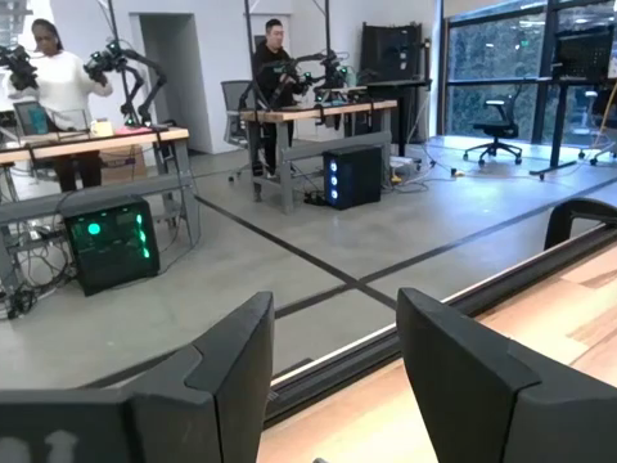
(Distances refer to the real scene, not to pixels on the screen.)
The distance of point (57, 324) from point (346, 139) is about 2.57 m.
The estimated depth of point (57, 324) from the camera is 2.09 m.
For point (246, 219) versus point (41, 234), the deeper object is point (246, 219).
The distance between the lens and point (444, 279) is 2.31 m.
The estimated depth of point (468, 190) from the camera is 3.91 m.
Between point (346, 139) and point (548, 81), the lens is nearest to point (346, 139).
